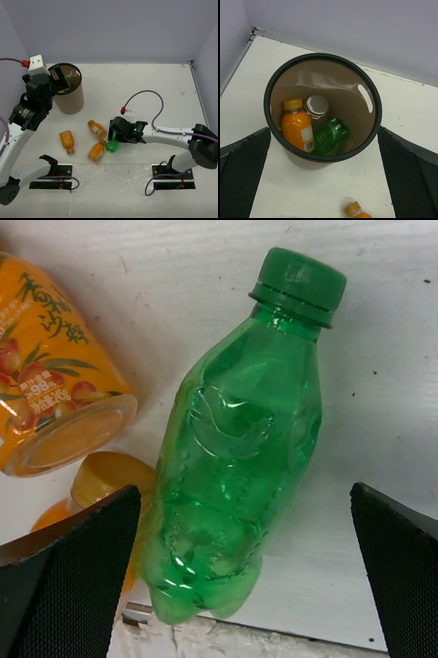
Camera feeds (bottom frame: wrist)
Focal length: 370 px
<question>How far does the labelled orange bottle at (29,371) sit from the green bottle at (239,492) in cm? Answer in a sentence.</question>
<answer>In the real scene, the green bottle at (239,492) and the labelled orange bottle at (29,371) are separated by 8.9 cm, point to point.</answer>
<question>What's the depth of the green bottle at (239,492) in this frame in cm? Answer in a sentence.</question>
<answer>The green bottle at (239,492) has a depth from the camera of 14.0 cm.</answer>
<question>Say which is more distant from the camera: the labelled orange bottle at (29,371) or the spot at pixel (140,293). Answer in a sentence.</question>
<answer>Of the labelled orange bottle at (29,371) and the spot at pixel (140,293), the one with the larger depth is the spot at pixel (140,293).</answer>
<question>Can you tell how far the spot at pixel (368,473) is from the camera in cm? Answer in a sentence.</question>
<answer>The camera is separated from the spot at pixel (368,473) by 16.9 cm.</answer>
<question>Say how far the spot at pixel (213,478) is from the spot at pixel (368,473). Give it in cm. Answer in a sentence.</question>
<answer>Going straight from the spot at pixel (213,478) to the spot at pixel (368,473) covers 7.8 cm.</answer>
